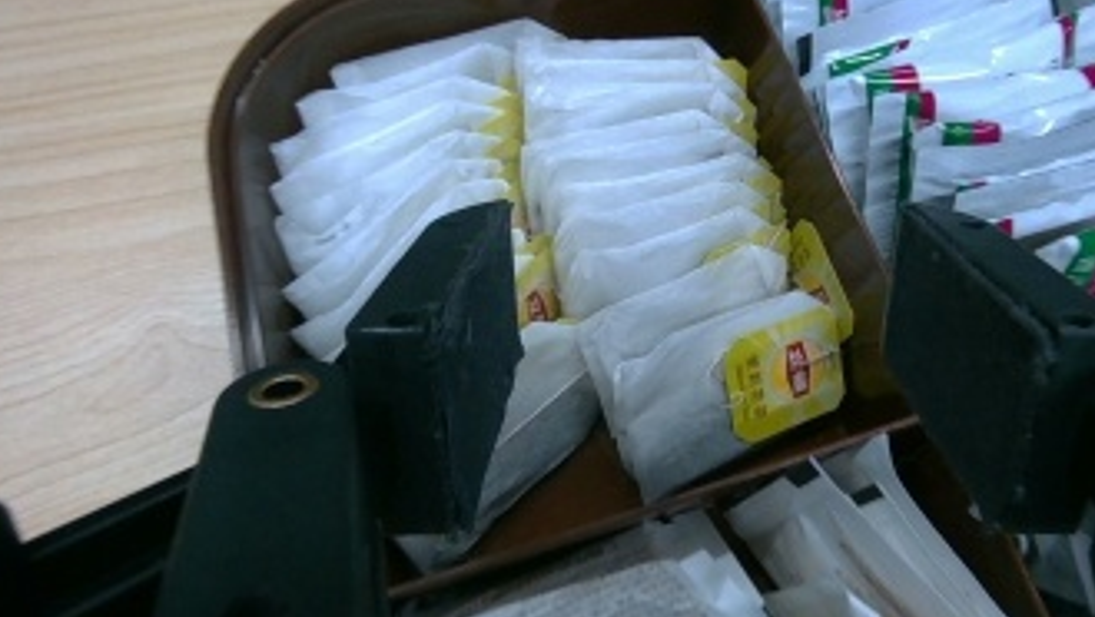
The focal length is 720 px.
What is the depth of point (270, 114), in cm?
15.7
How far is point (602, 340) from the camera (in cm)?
16.3
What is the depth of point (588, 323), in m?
0.164
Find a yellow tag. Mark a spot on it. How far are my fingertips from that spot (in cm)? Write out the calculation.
Where the fingertips would meet: pixel (718, 291), depth ≈ 11.2 cm
Yellow tag: pixel (784, 359), depth ≈ 17.2 cm
Forward = object depth - fingertip depth = 17.2 - 11.2 = 6.0 cm
Right of the fingertips ≈ 2.1 cm
Down from the fingertips ≈ 1.7 cm
Straight-line distance = √(forward² + right² + down²) = √(6.0² + 2.1² + 1.7²) = 6.6 cm
